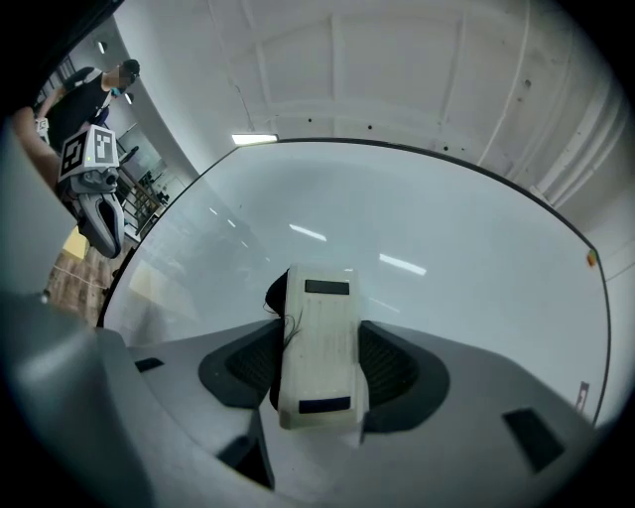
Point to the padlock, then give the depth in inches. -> Not in this picture
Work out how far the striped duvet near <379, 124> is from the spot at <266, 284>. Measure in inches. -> Not in frame
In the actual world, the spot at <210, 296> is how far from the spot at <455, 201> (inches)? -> About 13.6 inches
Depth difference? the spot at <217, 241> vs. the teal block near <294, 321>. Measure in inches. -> Not visible
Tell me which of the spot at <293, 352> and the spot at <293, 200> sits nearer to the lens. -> The spot at <293, 352>
